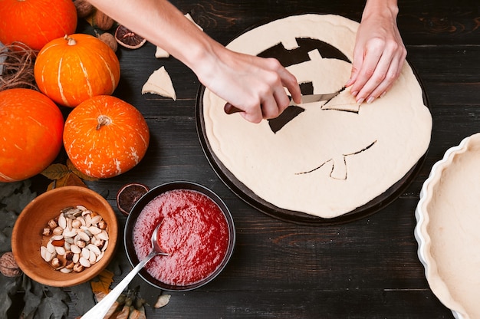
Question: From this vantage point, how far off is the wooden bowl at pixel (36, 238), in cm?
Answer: ~84.9 centimeters

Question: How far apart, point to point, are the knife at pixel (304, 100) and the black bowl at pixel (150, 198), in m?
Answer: ~0.275 meters

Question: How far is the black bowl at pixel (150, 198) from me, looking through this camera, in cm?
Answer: ~86.0 centimeters

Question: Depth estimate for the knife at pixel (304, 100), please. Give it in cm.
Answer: ~92.8 centimeters

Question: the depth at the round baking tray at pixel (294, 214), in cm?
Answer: ~88.1 centimeters

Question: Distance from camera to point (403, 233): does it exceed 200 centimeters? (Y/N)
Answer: N

